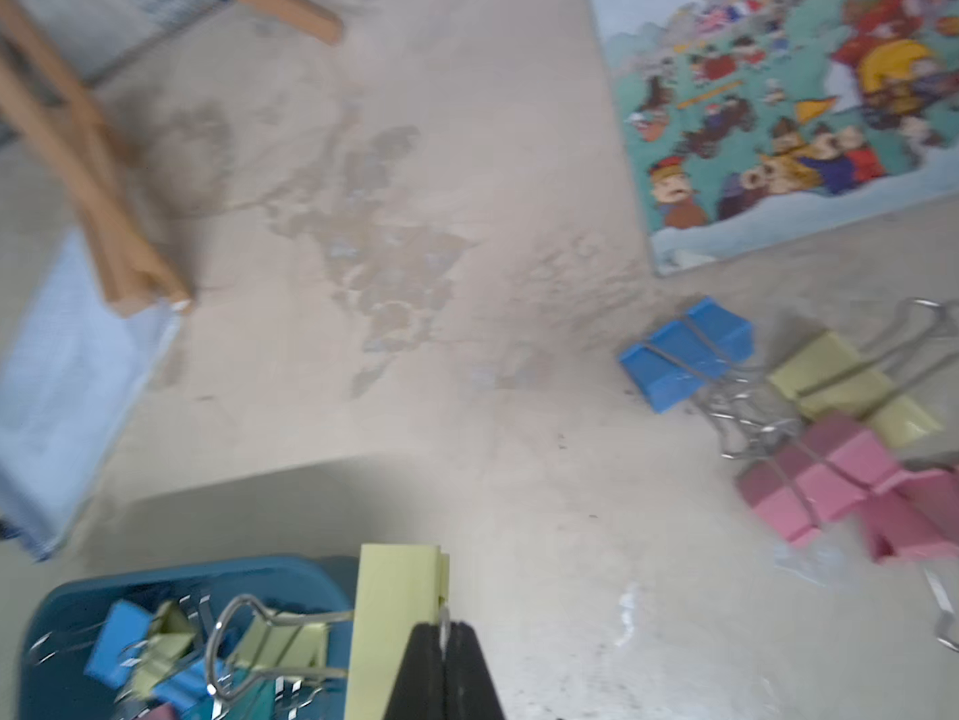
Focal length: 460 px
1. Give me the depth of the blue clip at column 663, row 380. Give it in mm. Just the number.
214
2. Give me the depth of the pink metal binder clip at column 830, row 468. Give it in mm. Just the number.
181
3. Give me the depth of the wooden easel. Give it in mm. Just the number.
295
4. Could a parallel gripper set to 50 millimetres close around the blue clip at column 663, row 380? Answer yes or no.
Yes.
